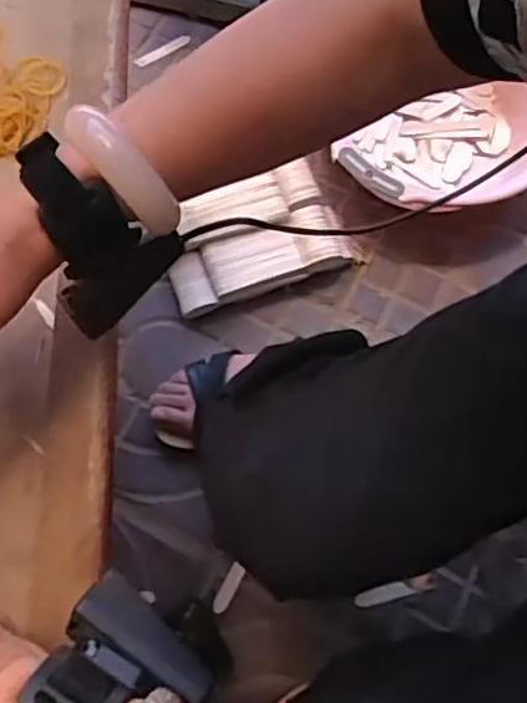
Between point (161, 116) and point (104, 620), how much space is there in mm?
232

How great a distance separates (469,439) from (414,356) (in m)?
0.065

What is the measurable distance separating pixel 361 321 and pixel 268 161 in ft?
1.850

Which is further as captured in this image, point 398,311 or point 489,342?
point 398,311

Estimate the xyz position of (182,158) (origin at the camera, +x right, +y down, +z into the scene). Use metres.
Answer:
(-0.039, -0.093, 0.342)

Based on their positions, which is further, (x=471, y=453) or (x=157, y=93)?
(x=471, y=453)

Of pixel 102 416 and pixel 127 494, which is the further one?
pixel 127 494

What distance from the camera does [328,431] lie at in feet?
1.345

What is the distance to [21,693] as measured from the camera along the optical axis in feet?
0.993

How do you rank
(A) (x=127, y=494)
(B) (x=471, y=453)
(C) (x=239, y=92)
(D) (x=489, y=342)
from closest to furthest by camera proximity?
(C) (x=239, y=92) < (B) (x=471, y=453) < (D) (x=489, y=342) < (A) (x=127, y=494)

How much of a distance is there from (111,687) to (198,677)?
2.02 inches

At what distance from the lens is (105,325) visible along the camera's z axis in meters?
0.389

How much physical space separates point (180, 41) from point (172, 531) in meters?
0.640

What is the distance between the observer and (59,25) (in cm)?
49.6

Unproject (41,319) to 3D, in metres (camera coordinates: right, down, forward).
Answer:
(-0.136, -0.021, 0.450)

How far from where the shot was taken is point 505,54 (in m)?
0.289

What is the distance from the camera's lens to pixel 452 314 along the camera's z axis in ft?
1.530

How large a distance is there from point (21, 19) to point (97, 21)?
0.062 meters

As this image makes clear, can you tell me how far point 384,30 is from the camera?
32.0cm

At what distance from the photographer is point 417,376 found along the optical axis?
44.0cm

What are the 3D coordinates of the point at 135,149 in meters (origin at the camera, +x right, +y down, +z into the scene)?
(-0.061, -0.096, 0.335)

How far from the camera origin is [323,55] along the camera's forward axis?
0.330 m

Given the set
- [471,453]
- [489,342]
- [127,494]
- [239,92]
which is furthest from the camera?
[127,494]
